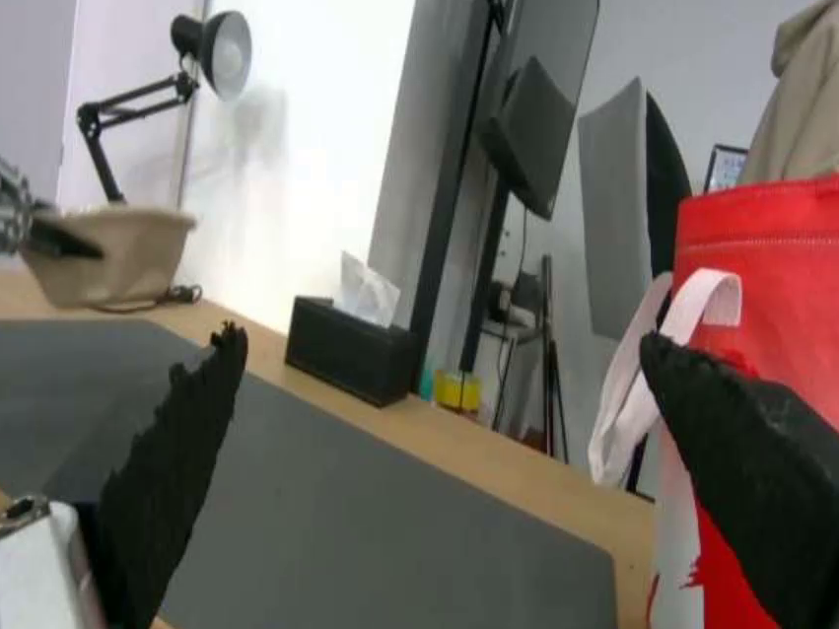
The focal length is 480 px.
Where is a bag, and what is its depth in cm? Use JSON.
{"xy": [775, 280], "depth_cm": 23.2}
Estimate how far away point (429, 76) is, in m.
1.02
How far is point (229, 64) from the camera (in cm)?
93.8
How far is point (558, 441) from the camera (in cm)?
297.6
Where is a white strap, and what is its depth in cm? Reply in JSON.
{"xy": [709, 298], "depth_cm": 24.4}
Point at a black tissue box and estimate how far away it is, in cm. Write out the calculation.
Location: (361, 357)
Opposite edges: (290, 327), (411, 376)
Span in the image = sqrt((411 - 290)**2 + (376 - 327)**2) = 131 px
Physical span ~ 22.8 cm
Distance from the camera = focal length * physical span / span in the image = 480 * 22.8 / 131 = 83.5 cm
